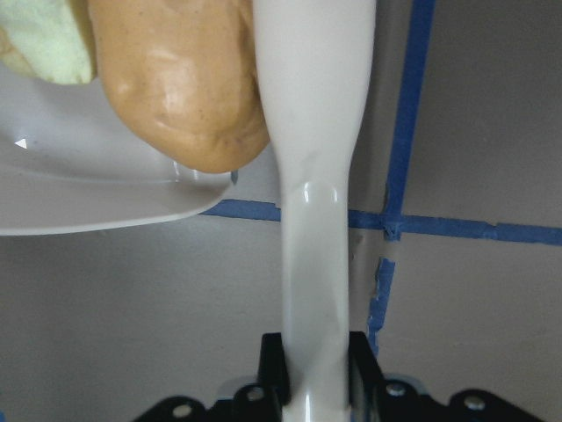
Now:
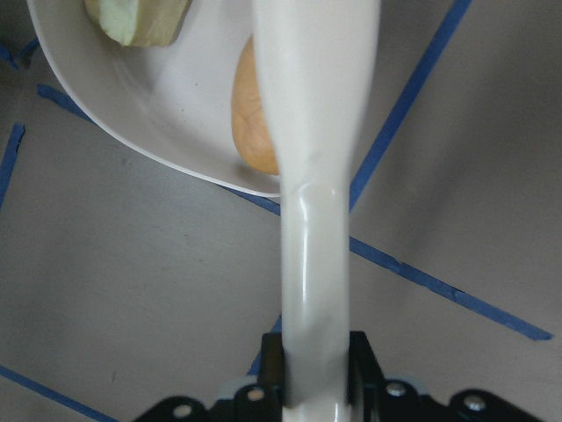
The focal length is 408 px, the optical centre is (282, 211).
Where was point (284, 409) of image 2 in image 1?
moved
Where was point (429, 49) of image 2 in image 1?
out of view
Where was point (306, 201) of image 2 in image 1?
moved
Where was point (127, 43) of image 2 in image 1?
moved
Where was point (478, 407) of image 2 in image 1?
on the gripper
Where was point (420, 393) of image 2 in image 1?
on the gripper
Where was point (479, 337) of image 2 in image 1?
out of view
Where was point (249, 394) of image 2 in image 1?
on the gripper
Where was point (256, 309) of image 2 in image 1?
hidden
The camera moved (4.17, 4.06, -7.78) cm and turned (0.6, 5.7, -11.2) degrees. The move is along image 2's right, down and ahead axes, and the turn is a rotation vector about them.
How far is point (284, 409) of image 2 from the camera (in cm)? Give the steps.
Match in image 1: it moved, so can't triangulate
Estimated depth ≈ 13.7 cm
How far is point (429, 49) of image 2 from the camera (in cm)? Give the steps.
Match in image 1: out of view, so can't triangulate
Estimated depth ≈ 27.2 cm
